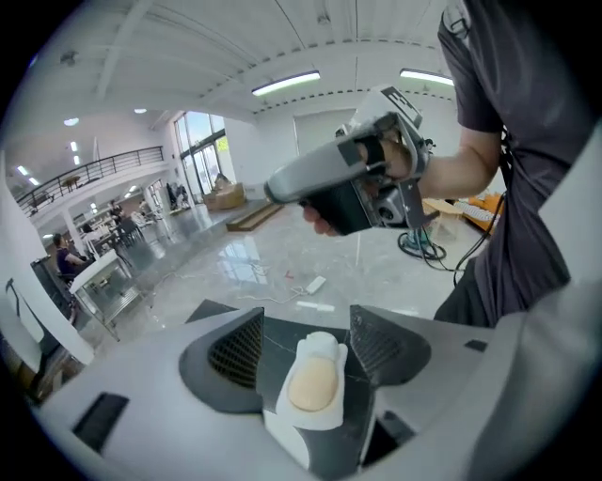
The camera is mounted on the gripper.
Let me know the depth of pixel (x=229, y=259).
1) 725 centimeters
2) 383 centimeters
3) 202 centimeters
3
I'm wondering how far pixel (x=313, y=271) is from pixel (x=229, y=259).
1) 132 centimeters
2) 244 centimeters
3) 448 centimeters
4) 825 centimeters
1
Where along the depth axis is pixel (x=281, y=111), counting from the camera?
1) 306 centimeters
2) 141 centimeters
1
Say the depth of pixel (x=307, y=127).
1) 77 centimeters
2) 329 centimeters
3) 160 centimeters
2
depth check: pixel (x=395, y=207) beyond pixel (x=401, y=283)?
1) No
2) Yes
1
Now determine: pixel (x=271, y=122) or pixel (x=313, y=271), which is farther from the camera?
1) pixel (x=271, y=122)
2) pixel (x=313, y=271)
1
